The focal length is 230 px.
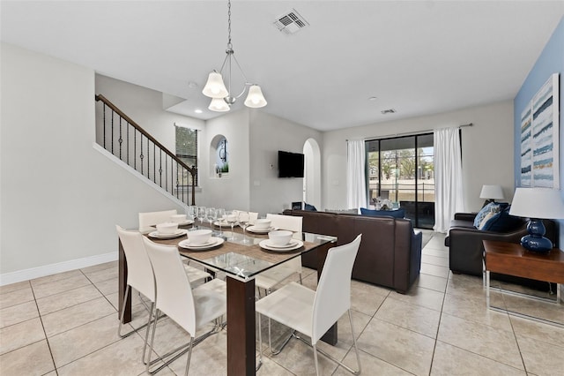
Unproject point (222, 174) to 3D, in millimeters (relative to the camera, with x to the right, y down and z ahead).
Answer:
(-1476, -339, 5750)

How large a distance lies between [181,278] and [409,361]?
5.22ft

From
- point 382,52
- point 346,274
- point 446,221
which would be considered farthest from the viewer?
point 446,221

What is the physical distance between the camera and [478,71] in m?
3.39

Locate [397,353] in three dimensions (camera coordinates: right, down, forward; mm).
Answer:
(812, 1167, 1637)

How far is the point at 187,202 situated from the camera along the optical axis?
5340 mm

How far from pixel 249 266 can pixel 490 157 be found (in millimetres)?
5934

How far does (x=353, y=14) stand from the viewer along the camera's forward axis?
2.23m

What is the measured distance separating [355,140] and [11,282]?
7.07 meters

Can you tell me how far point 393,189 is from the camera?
627cm

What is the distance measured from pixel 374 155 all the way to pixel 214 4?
18.3ft

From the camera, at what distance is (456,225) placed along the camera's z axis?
12.8 ft

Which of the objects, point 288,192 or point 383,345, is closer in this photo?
point 383,345

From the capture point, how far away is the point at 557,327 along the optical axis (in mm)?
1914

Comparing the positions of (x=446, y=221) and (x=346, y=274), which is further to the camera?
(x=446, y=221)

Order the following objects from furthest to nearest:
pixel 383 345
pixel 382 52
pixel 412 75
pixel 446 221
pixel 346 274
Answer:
1. pixel 446 221
2. pixel 412 75
3. pixel 382 52
4. pixel 383 345
5. pixel 346 274

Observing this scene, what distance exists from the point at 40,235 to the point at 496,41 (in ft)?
19.7

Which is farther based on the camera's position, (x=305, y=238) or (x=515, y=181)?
(x=515, y=181)

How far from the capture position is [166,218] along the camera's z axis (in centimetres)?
254

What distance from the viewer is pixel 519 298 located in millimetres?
2383

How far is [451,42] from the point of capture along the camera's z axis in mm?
2674

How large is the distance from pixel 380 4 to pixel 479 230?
280cm

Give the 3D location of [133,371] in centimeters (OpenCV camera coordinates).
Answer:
(-96, 119, 150)
